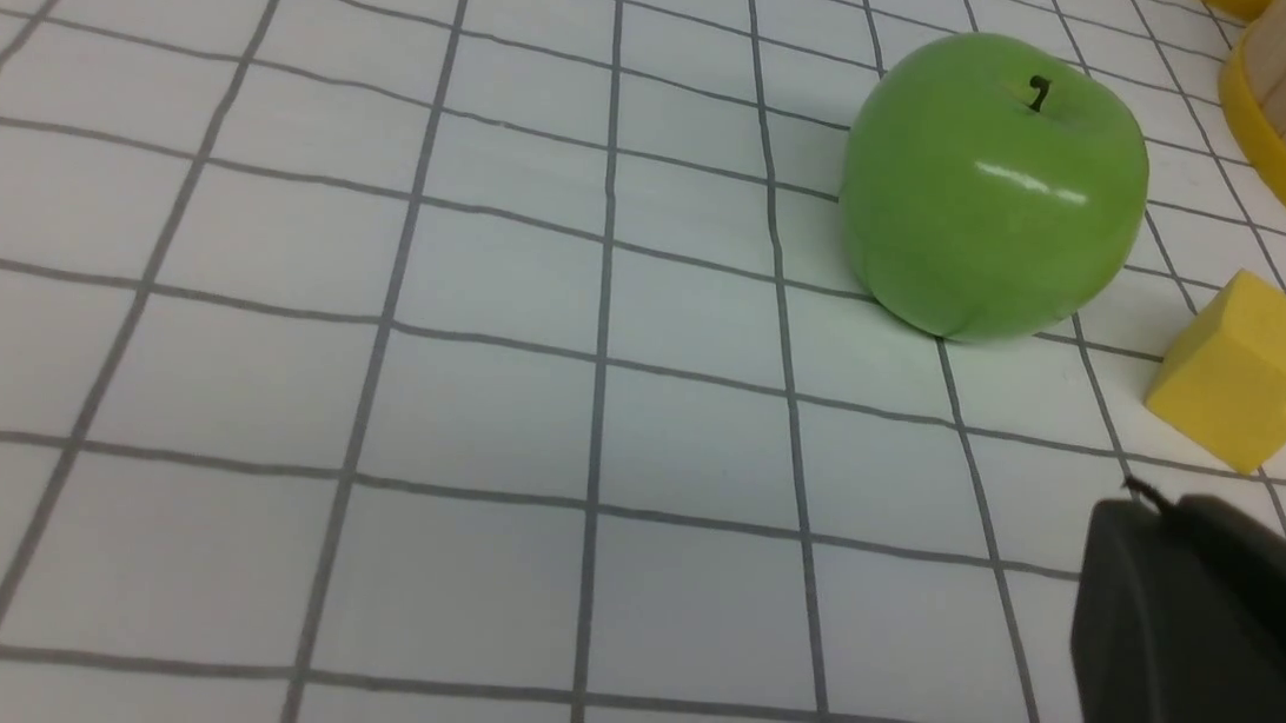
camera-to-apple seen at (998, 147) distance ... 24.9 centimeters
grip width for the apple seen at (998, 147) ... 7.5 centimeters
